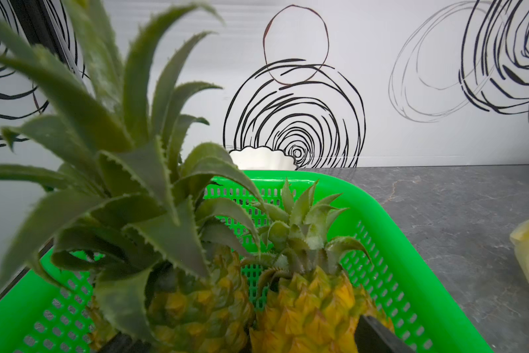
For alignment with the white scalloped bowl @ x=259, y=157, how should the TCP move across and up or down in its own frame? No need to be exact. 0.02 meters right / 0.04 meters down
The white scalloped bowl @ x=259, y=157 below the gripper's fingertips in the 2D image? no
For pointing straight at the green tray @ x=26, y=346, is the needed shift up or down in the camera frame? down
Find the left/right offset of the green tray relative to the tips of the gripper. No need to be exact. 0.13 meters left
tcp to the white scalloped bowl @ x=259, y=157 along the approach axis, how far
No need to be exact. 0.37 meters
